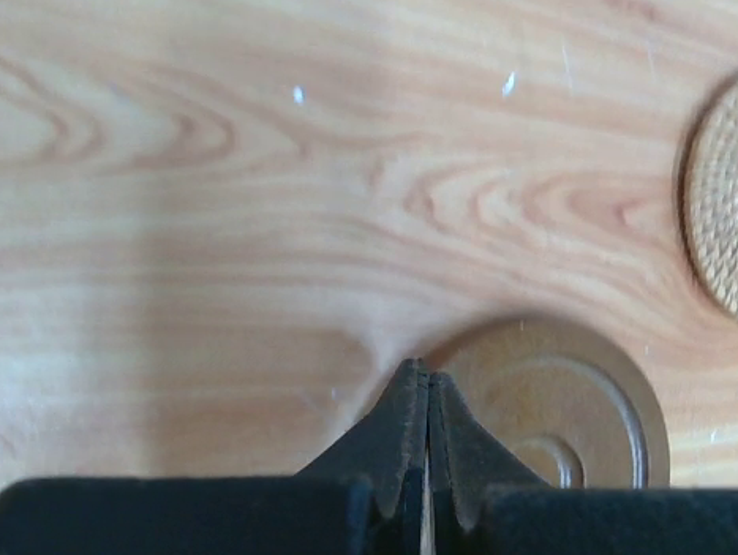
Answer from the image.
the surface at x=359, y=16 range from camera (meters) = 0.167
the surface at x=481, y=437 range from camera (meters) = 0.096
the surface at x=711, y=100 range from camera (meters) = 0.209
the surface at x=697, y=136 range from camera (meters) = 0.204
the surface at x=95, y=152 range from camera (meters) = 0.147
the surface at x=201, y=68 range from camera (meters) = 0.154
